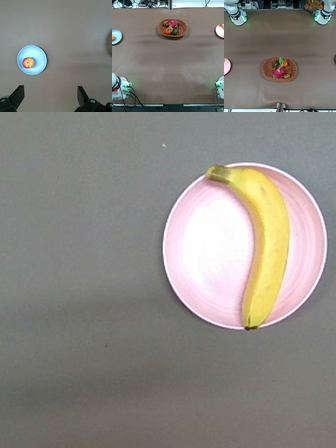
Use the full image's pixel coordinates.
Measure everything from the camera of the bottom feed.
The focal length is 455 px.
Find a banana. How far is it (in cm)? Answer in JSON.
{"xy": [263, 239], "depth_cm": 52.1}
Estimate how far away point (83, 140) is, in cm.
54.5
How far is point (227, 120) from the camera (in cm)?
53.2
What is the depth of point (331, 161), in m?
0.537
